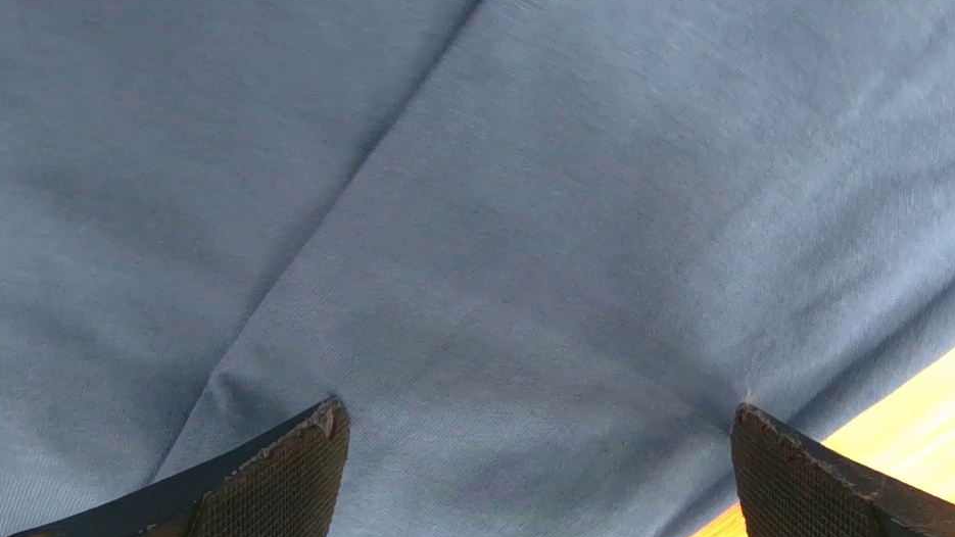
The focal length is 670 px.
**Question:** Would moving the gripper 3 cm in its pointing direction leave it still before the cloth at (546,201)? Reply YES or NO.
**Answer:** NO

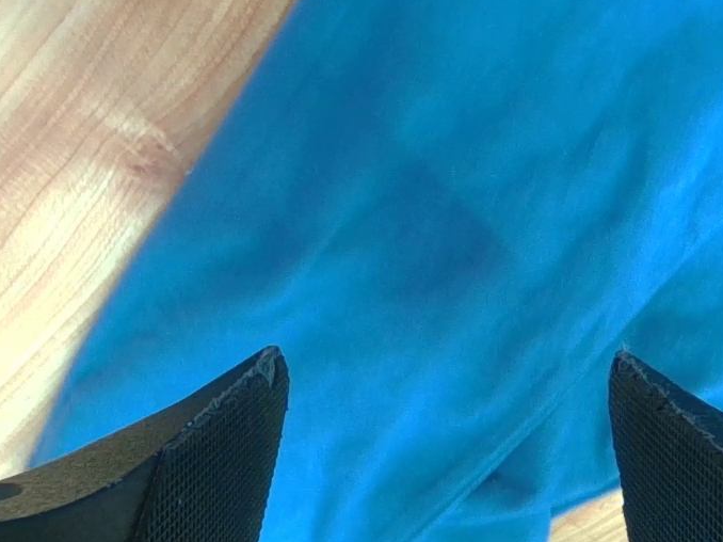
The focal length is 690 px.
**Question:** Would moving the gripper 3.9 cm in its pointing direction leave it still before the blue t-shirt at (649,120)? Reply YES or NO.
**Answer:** YES

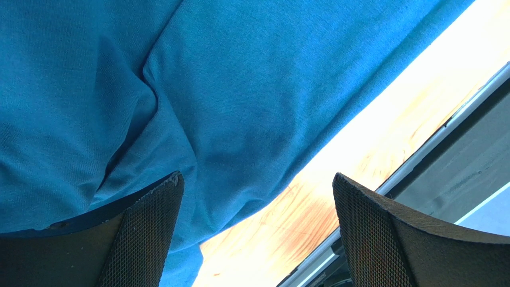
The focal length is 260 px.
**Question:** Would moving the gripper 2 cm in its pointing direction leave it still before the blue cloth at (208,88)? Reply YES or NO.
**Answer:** YES

